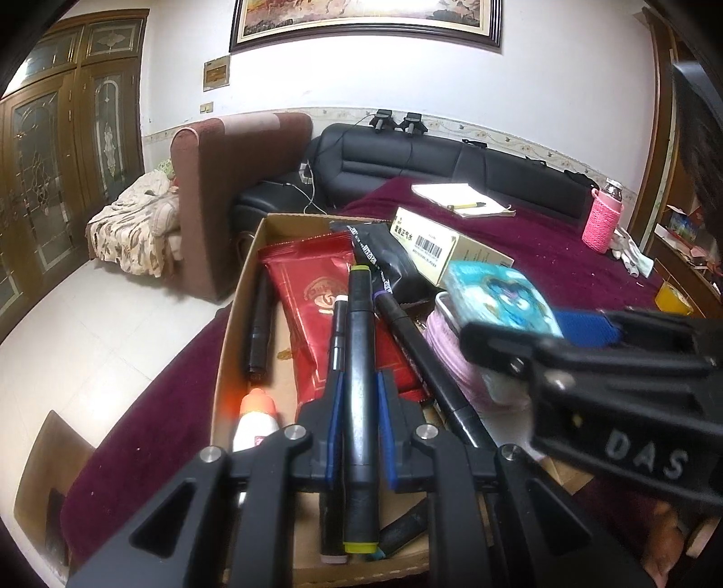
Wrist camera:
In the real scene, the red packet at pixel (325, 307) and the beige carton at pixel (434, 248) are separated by 9.3 cm, point to point.
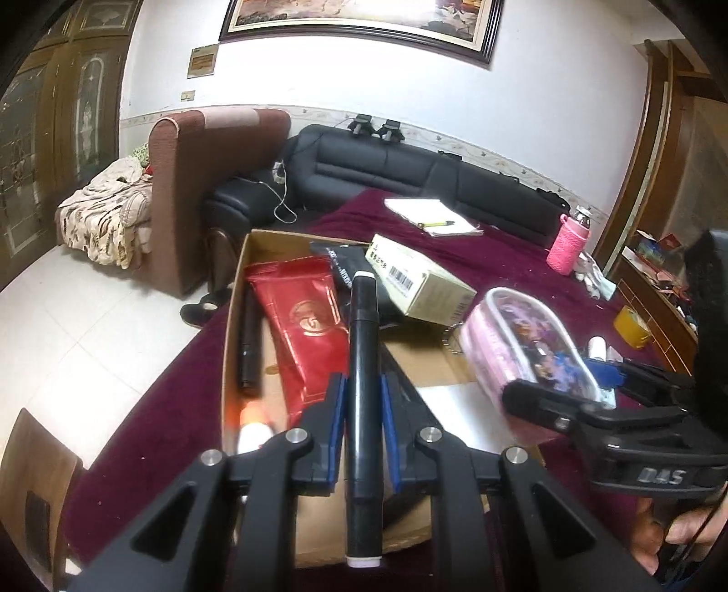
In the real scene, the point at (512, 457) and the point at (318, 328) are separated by 16.9 cm, point to point.
